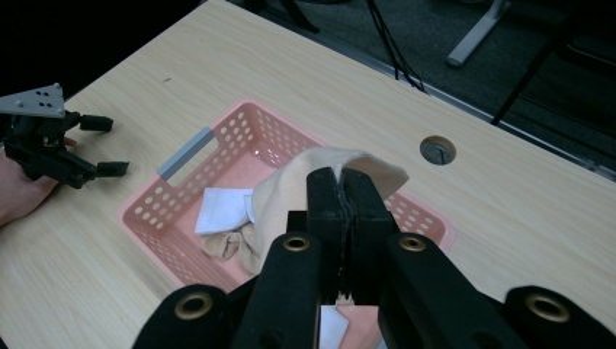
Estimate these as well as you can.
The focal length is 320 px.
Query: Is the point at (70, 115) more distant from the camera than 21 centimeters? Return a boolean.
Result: true
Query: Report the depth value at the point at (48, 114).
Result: I'd say 36.1 centimeters.
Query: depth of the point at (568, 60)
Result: Close to 85.3 centimeters.
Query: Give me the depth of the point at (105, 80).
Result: Depth: 55.5 centimeters.
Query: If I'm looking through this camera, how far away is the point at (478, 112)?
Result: Approximately 125.0 centimeters.
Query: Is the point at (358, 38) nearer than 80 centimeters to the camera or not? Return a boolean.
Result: false
